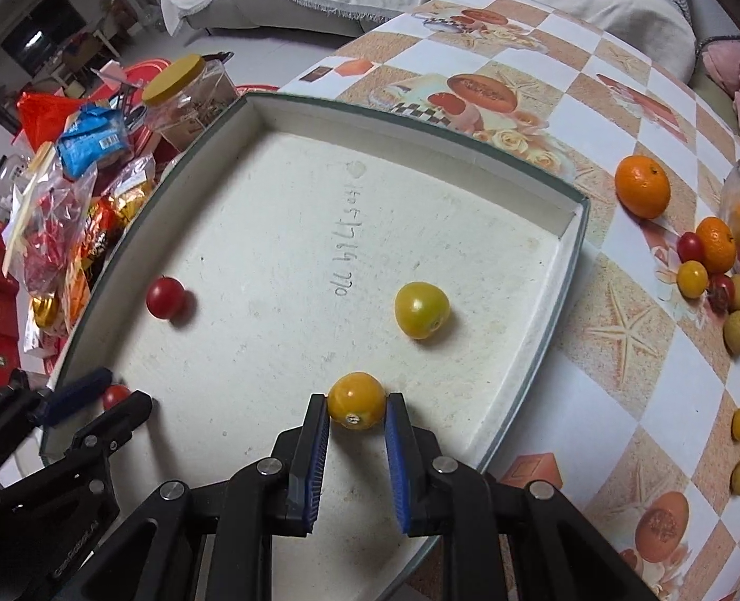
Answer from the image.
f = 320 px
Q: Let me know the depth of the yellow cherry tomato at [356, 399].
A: Around 4.4 in.
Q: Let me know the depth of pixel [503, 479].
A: Around 4.6 in.
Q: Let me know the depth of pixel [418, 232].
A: Around 6.1 in.
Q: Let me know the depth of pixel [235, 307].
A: Around 6.1 in.
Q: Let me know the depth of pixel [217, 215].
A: Around 7.0 in.
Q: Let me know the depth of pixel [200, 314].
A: Around 6.2 in.
